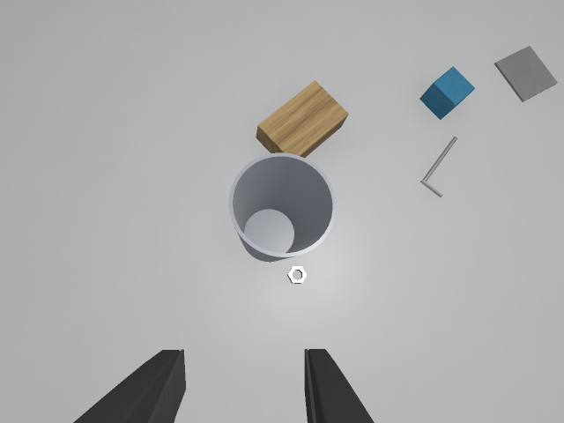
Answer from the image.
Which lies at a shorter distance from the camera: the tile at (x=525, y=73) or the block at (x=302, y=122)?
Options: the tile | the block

the block

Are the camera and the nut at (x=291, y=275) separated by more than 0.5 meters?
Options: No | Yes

No

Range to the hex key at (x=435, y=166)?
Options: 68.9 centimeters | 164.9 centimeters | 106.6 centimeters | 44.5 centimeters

44.5 centimeters

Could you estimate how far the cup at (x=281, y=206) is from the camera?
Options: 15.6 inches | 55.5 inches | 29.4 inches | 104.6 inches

15.6 inches

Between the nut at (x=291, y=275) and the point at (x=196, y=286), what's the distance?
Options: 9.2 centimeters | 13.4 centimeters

9.2 centimeters

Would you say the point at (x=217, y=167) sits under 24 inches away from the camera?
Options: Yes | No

Yes

